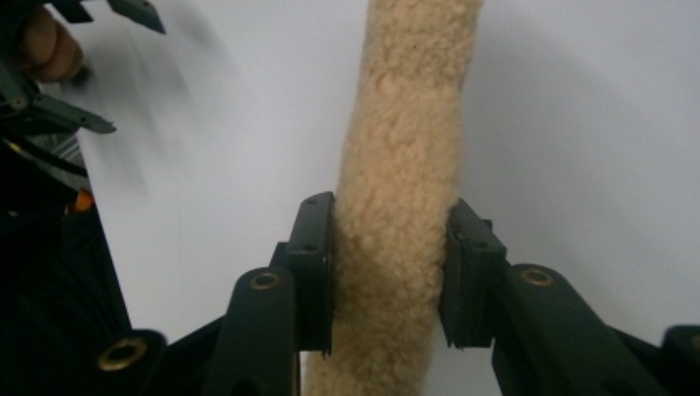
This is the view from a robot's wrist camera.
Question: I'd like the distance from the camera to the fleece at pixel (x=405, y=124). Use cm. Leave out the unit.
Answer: 9.1

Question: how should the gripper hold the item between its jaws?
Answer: squeeze it gently from both sides, since it looks soft and could get squashed or snagged.

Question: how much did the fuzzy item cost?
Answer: i can't tell its price from a photo.

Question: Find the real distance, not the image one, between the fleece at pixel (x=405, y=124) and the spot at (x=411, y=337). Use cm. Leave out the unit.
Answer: 5.3

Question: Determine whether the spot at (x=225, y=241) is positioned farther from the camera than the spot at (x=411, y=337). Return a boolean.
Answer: True

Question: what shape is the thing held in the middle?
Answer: a long tube-like strip

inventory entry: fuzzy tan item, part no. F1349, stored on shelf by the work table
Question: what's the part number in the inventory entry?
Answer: F1349

